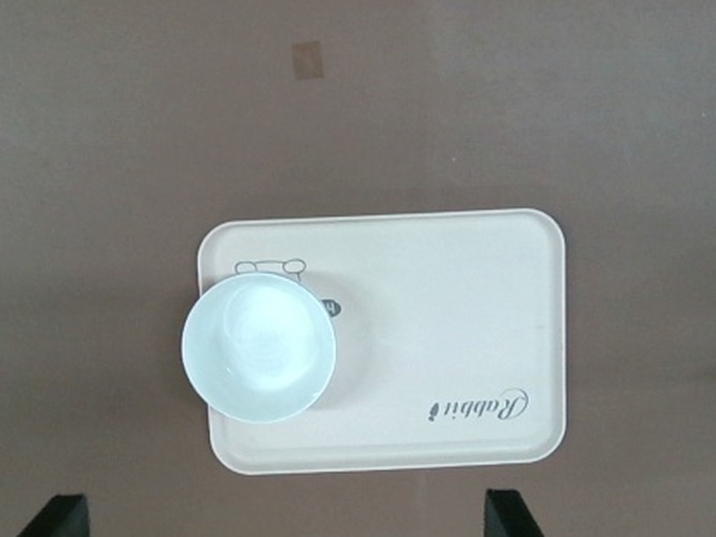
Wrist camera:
Query: Tell me the distance between the camera and the white bowl. [mm] Tell me briefly.
Result: Depth: 555 millimeters.
Query: What distance separates the cream tray from the camera in mm? Answer in a sentence.
Result: Its depth is about 568 millimeters.
Query: What would you say the width of the white bowl is in mm? Answer in a sentence.
Result: It measures about 120 millimeters.
